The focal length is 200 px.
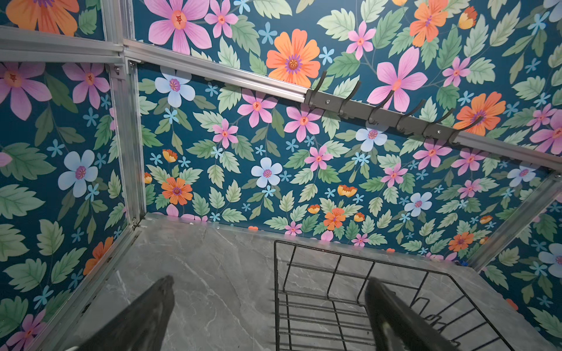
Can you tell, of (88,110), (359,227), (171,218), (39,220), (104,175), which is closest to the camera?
(39,220)

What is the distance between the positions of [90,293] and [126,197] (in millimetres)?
227

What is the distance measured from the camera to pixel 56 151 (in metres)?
0.329

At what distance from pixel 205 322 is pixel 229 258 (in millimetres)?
147

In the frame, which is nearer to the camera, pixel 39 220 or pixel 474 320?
pixel 39 220

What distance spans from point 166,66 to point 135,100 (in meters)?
0.121

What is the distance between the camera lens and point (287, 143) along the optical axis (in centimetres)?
52.5

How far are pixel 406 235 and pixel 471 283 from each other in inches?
9.29

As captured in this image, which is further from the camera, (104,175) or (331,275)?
(331,275)

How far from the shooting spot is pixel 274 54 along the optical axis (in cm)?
42.7

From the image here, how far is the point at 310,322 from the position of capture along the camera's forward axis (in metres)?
0.418

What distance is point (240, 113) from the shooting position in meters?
0.484

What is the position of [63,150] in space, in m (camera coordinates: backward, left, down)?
(-0.340, 0.359, -0.046)

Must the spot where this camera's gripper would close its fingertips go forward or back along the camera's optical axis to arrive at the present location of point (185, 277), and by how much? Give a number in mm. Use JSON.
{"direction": "forward", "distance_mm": 345}

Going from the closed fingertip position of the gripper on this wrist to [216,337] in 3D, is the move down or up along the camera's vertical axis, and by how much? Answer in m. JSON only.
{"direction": "down", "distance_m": 0.224}

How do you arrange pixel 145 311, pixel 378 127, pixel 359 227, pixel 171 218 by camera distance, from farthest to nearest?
pixel 359 227 > pixel 171 218 > pixel 378 127 > pixel 145 311

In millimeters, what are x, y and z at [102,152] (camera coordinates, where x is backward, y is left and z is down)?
(-430, 368, -52)

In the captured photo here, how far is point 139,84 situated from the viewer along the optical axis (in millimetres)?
448

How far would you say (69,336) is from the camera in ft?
1.043

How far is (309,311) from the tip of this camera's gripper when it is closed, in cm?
42.4

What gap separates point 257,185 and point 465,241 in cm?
78.3

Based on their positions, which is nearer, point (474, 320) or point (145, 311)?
point (145, 311)

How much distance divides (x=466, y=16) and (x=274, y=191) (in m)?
0.557

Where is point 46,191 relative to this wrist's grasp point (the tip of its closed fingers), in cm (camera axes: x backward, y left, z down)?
(-22.9, 36.9, -3.0)

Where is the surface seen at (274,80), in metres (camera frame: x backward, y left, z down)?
(-0.432, -0.010, -0.200)

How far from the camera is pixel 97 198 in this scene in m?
0.441

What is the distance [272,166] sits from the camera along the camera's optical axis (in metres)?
0.552
